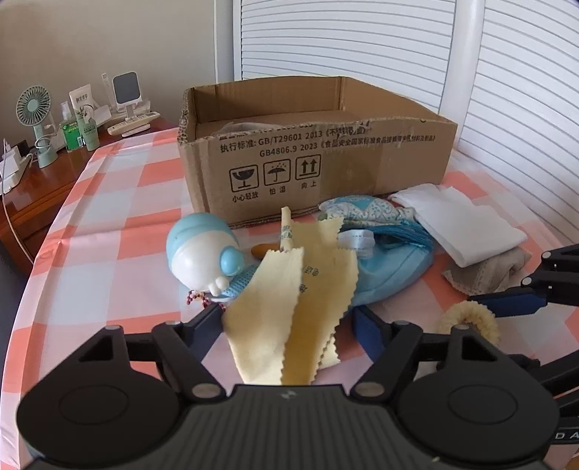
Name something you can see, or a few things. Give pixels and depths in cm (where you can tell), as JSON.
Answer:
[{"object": "small fan", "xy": [34, 116]}, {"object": "yellow cloth", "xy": [288, 312], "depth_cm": 11.1}, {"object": "blue-and-white plastic toy", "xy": [205, 254], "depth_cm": 14.9}, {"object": "blue face mask", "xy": [388, 272], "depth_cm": 16.1}, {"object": "folded white cloth", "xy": [463, 224], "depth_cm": 18.7}, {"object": "tassel", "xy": [406, 233], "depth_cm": 18.3}]

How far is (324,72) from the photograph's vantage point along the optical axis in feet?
1.98

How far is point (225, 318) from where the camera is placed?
0.413ft

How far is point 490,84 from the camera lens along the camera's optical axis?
0.31 meters

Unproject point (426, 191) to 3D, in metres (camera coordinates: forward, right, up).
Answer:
(0.243, 0.132, 0.043)

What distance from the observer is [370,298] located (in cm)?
15.4

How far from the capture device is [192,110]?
0.32m

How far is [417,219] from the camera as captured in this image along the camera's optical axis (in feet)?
0.66

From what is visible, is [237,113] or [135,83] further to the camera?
[135,83]

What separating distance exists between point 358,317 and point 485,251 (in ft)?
0.39

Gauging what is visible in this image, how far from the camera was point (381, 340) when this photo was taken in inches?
3.98

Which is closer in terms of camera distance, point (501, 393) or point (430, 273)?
point (501, 393)

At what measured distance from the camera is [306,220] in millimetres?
226

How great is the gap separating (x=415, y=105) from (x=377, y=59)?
0.31 metres

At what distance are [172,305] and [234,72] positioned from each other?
0.97 m

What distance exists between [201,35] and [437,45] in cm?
75.6

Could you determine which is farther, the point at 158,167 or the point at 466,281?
the point at 158,167

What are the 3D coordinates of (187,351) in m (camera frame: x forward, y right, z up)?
(0.077, -0.032, -0.036)
